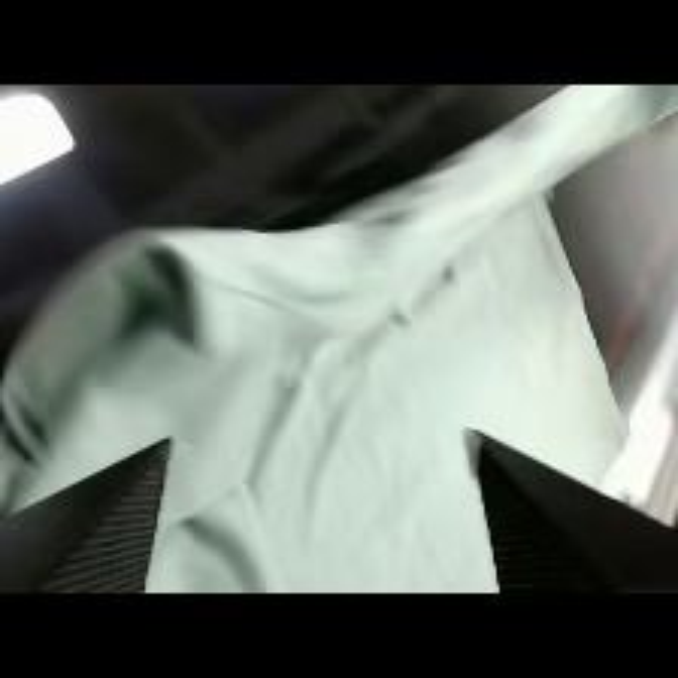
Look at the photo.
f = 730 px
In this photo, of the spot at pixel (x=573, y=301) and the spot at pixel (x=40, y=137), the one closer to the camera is the spot at pixel (x=40, y=137).
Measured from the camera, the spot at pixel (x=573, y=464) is 64 cm away.
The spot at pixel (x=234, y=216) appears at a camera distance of 38 cm.
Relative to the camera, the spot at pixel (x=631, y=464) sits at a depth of 72 cm.
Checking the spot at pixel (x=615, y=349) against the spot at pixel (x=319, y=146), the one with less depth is the spot at pixel (x=319, y=146).
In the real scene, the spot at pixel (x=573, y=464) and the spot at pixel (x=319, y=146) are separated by 37 cm, point to point.
